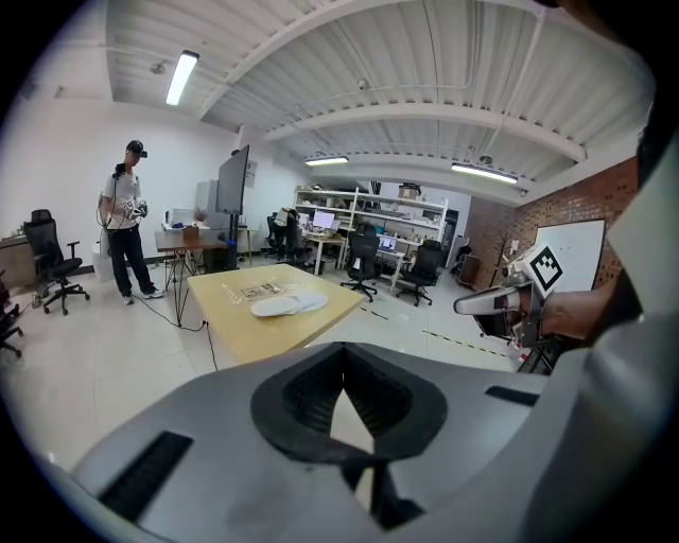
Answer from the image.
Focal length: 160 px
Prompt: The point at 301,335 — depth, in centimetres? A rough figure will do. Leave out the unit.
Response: 43

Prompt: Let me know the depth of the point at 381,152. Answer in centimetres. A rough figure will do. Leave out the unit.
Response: 315

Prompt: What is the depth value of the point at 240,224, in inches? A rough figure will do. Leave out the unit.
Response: 118

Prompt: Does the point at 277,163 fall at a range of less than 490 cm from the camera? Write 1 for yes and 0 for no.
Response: 1

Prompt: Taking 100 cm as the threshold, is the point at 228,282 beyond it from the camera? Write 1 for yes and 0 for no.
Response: 0

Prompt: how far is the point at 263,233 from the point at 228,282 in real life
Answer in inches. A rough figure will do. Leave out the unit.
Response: 136

